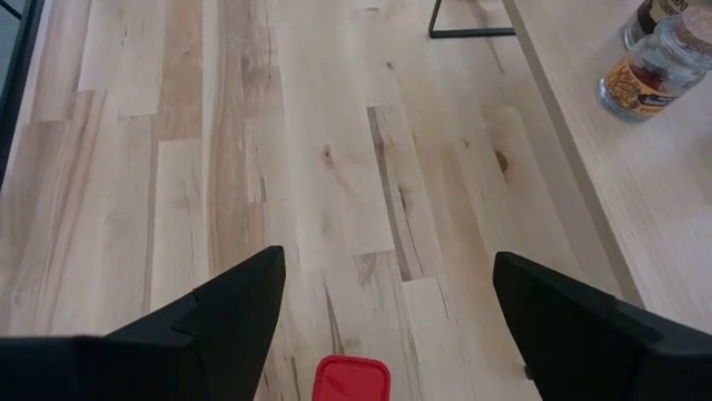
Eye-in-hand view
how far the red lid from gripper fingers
14.8 centimeters.
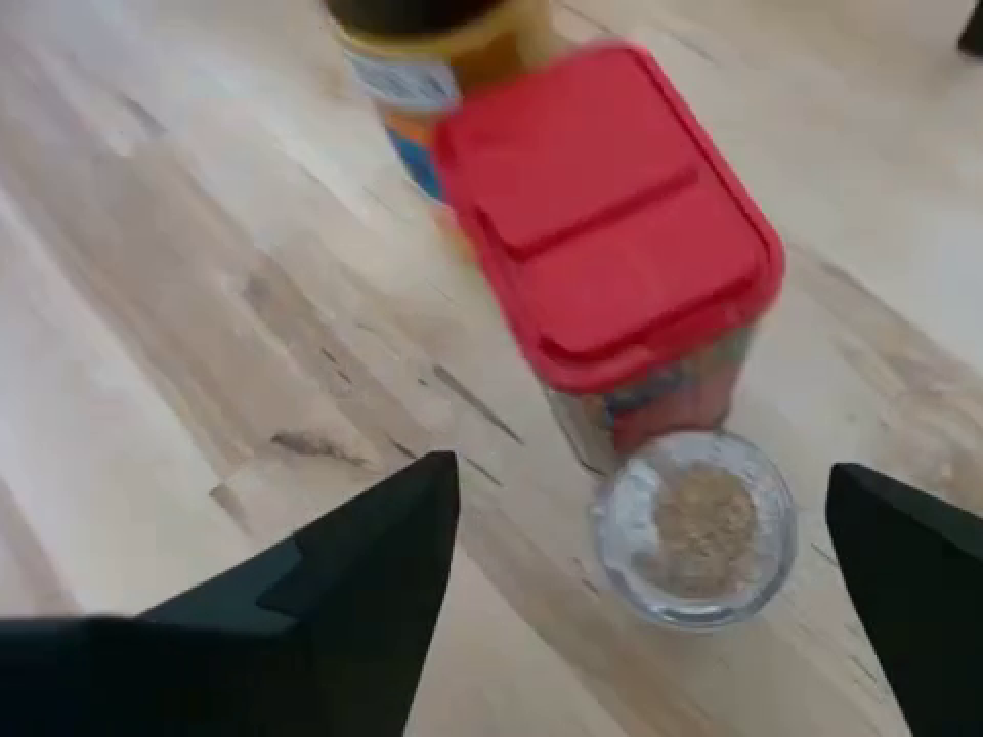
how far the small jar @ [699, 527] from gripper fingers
1.6 centimeters.
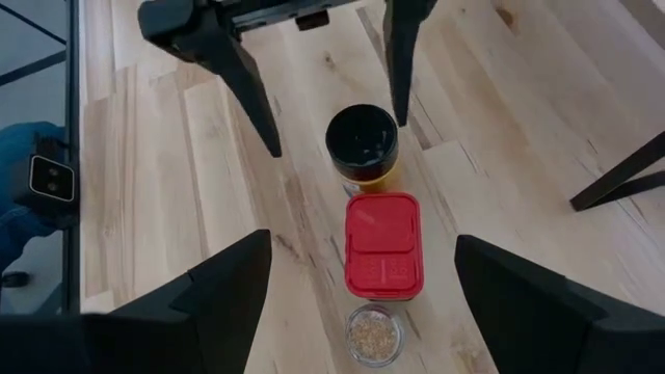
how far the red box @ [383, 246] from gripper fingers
10.5 centimeters.
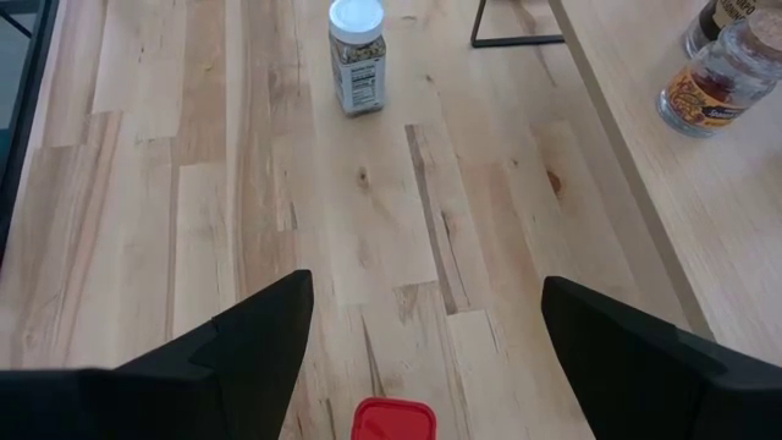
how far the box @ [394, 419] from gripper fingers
15.0 centimeters.
